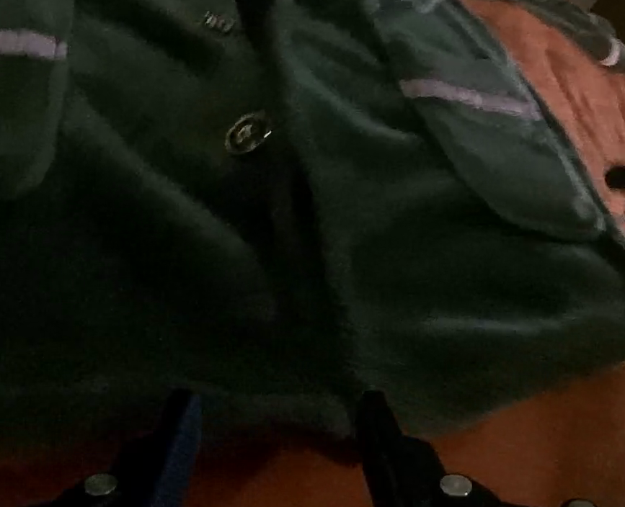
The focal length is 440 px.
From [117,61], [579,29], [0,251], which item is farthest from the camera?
[579,29]

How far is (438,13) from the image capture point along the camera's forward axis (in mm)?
339

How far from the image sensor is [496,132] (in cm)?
24.9

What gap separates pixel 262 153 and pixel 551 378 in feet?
0.55

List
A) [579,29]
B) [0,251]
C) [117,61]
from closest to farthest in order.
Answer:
[0,251] → [117,61] → [579,29]

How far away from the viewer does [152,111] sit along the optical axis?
0.588 feet

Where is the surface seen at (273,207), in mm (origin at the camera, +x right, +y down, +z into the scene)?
(-15, -18, 173)

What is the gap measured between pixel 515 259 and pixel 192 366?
0.16 meters

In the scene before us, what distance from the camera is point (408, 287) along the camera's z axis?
0.592 ft

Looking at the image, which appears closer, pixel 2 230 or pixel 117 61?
pixel 2 230

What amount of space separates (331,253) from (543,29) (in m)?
0.53

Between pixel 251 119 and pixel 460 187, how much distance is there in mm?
110

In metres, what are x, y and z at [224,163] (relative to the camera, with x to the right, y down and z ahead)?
(-0.035, -0.037, 0.176)

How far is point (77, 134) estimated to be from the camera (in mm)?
155

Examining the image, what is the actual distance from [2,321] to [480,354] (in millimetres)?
185

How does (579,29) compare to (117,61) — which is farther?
(579,29)

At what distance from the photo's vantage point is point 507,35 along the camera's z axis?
41.7 cm

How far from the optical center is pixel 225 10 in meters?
0.23

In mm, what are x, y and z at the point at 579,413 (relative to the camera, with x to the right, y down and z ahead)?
(152, 86, 205)

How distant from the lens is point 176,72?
19.4cm

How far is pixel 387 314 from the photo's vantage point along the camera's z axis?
17.1 centimetres

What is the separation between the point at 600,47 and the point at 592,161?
1.025 ft

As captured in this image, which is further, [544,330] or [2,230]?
[544,330]
